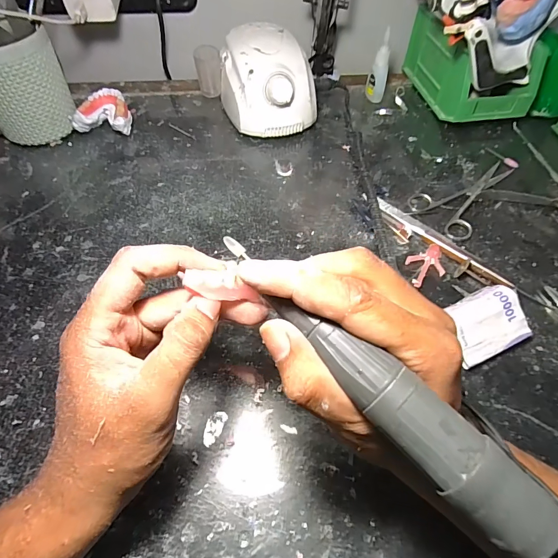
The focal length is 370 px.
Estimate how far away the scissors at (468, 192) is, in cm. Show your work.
Opposite edges: (408, 212), (516, 168)
Physical size across the line of sight ≈ 12.7 cm
Size in pixels = √((516 − 408)² + (212 − 168)²) = 117 px
Distance = focal length × physical size ÷ size in pixels = 370 × 12.7 ÷ 117 = 40.2 cm
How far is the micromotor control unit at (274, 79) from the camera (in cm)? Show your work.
Opposite edges: (268, 22), (268, 137)
Physical size across the line of sight ≈ 14.3 cm
Size in pixels = 137 − 22 = 115 px
Distance = focal length × physical size ÷ size in pixels = 370 × 14.3 ÷ 115 = 46.0 cm
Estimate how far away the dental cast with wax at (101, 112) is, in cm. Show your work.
Opposite edges: (71, 118), (132, 118)
Physical size across the line of sight ≈ 7.4 cm
Size in pixels = 132 − 71 = 61 px
Distance = focal length × physical size ÷ size in pixels = 370 × 7.4 ÷ 61 = 44.9 cm
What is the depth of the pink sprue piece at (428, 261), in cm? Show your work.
Opposite edges: (404, 264), (440, 247)
Physical size across the line of sight ≈ 3.7 cm
Size in pixels = √((440 − 404)² + (264 − 247)²) = 40 px
Distance = focal length × physical size ÷ size in pixels = 370 × 3.7 ÷ 40 = 34.2 cm
